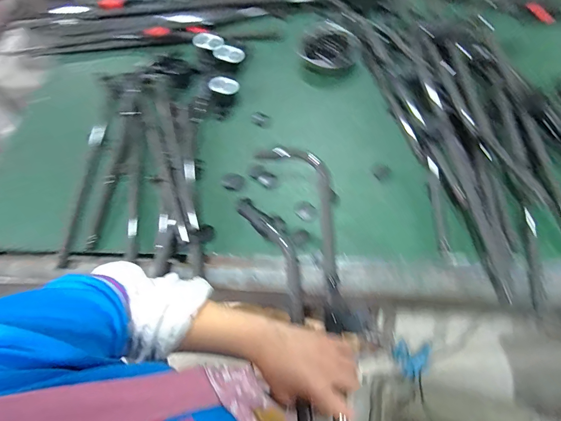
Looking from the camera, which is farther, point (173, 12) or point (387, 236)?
point (173, 12)

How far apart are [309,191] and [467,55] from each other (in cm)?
48.4

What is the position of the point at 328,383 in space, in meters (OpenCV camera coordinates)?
(0.055, 0.197, 0.373)

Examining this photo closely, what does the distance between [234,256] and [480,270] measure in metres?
0.445

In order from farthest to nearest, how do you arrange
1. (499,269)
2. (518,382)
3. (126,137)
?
(518,382), (126,137), (499,269)

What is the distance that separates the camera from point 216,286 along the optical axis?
596mm

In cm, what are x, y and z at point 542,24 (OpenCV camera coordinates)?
(75.4, -53.4, 89.8)

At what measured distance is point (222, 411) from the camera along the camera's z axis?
0.256m

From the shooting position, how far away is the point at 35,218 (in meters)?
0.767

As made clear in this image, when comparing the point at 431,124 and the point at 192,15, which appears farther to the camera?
the point at 192,15

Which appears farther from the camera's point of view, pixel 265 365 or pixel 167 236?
pixel 167 236

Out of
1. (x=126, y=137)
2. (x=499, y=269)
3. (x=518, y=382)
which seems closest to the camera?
(x=499, y=269)

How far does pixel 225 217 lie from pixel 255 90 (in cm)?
38.1

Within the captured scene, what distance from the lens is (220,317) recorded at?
40.0cm

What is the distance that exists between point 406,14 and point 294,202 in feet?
2.127

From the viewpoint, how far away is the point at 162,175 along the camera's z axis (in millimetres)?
695

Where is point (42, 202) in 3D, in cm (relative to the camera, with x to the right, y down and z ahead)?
(-52.8, -1.6, 78.4)

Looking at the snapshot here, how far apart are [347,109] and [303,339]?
631mm

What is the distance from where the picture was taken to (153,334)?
0.373 metres

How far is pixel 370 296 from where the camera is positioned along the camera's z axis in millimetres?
570

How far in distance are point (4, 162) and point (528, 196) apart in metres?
1.174

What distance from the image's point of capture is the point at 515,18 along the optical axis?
0.927 meters

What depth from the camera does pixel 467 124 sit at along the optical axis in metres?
0.670
